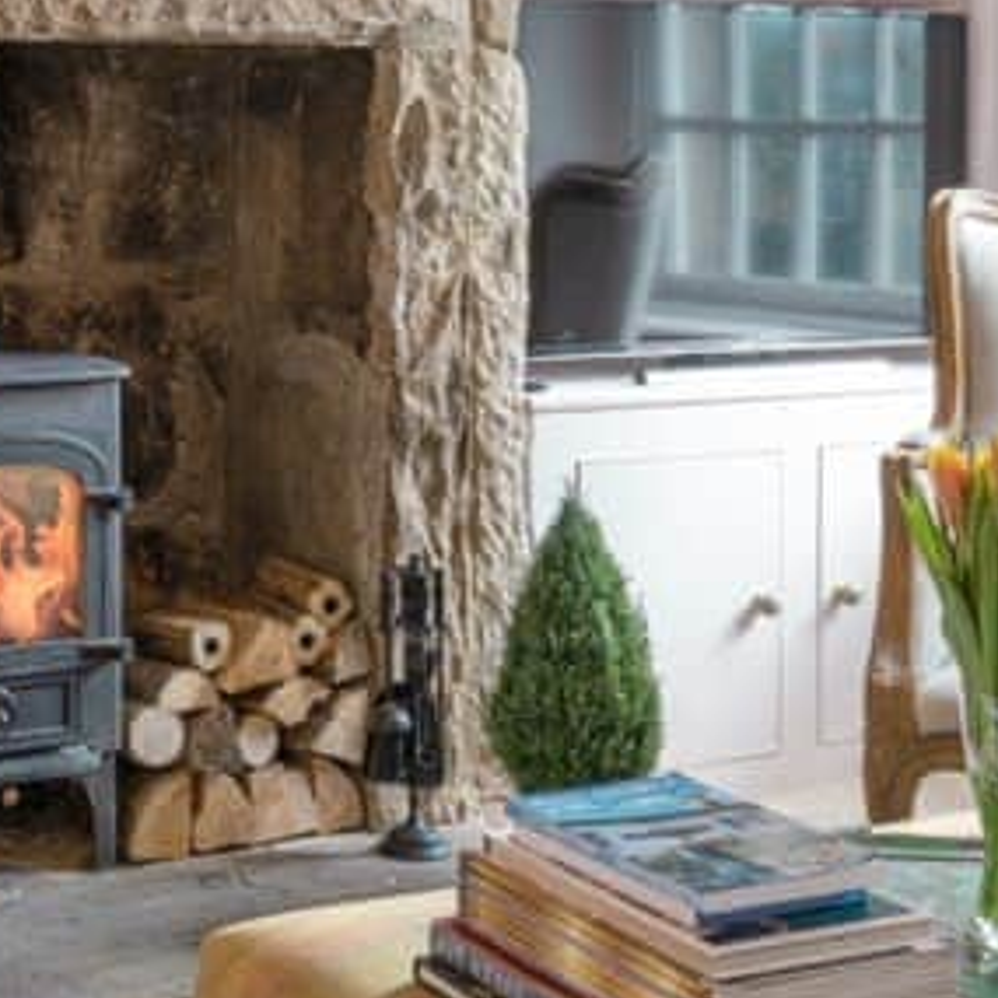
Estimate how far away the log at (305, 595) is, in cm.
380.7
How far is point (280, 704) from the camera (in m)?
3.723
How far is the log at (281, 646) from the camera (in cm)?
370.7
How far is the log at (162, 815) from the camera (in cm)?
362.7
